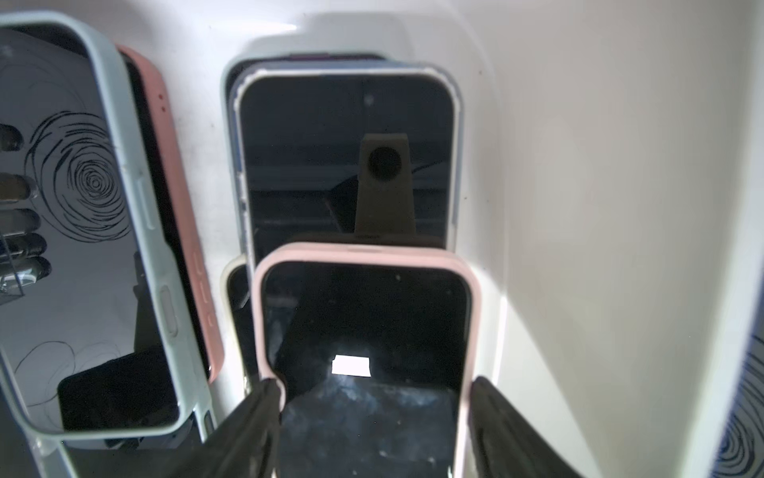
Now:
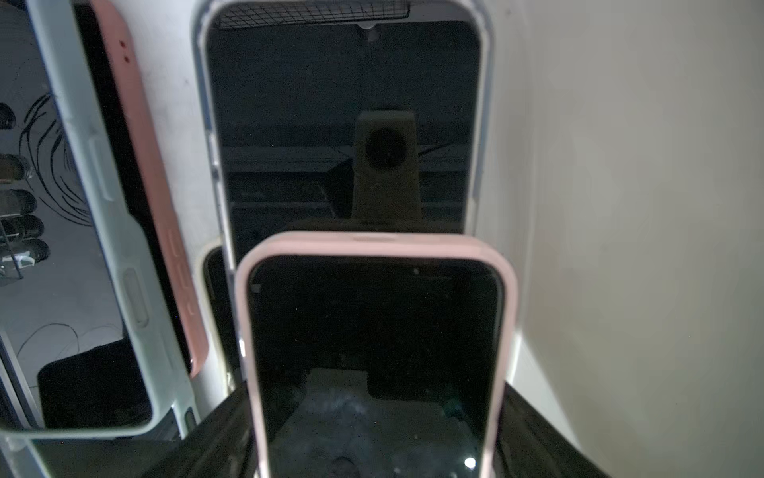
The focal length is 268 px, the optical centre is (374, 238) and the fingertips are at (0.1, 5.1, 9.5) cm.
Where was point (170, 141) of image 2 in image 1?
[196, 175]
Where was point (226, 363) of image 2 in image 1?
[243, 368]
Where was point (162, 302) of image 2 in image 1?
[187, 315]
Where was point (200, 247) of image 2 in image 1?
[221, 265]
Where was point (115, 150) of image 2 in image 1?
[155, 187]
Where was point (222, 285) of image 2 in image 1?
[245, 299]
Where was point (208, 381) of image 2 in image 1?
[222, 387]
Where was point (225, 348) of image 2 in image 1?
[243, 354]
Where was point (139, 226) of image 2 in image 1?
[171, 249]
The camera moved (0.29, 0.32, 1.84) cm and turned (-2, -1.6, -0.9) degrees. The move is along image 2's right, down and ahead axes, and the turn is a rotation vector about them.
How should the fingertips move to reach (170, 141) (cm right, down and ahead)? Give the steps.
Same point in image 1: (196, 175)
Lens distortion: small
With the camera's turn undone = (196, 175) rotated by (2, 1.6, 0.9) degrees = (206, 164)
Parallax in x = 206 - 170 = 36 px
Pixels from centre = 206 - 374 = -168 px
Depth = (focal length · move right - pixels from centre · move ahead) / parallax = (268 · 0.29 - (-168) · 1.84) / 36 = (77.72 - (-309.12)) / 36 = 386.84 / 36 = 10.7 cm
Right of the camera ≈ -8.2 cm
Down from the camera ≈ -3.7 cm
From the fingertips = (right, down, depth) - fingertips = (-8.2, -3.7, 10.7) - (0.1, 5.1, 9.5) = (-8.3, -8.8, 1.2) cm
Between the fingers? no
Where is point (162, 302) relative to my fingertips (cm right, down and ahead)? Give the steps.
Same point in image 1: (187, 315)
Lens distortion: small
With the camera's turn undone = (187, 315) rotated by (2, 1.6, 0.9) degrees = (198, 301)
Parallax in x = 198 - 162 = 36 px
Pixels from centre = 198 - 374 = -176 px
Depth = (focal length · move right - pixels from centre · move ahead) / parallax = (268 · 0.29 - (-176) · 1.84) / 36 = (77.72 - (-323.84)) / 36 = 401.56 / 36 = 11.2 cm
Right of the camera ≈ -8.9 cm
Down from the camera ≈ 2.5 cm
From the fingertips = (right, down, depth) - fingertips = (-8.9, 2.5, 11.2) - (0.1, 5.1, 9.5) = (-9.0, -2.6, 1.7) cm
Between the fingers? no
